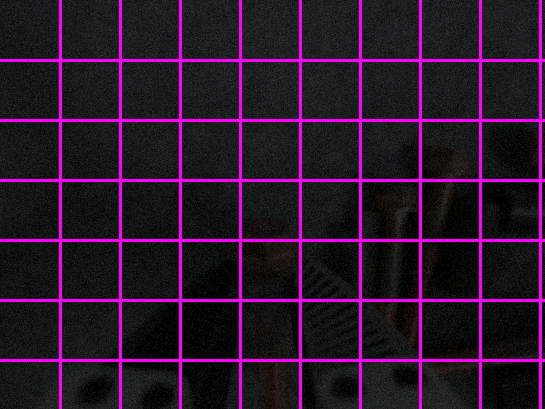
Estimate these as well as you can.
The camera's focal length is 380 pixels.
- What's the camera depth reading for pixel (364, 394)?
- around 7.3 cm
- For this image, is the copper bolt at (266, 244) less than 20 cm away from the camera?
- yes
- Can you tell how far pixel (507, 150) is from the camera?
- around 14.8 cm
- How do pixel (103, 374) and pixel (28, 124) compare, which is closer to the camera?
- pixel (103, 374)
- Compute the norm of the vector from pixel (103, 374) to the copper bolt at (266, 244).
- around 5.0 cm
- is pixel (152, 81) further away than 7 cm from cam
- yes
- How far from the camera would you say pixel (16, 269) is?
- around 15.8 cm
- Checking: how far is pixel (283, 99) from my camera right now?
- around 15.3 cm
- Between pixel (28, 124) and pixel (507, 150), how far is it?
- around 19.1 cm
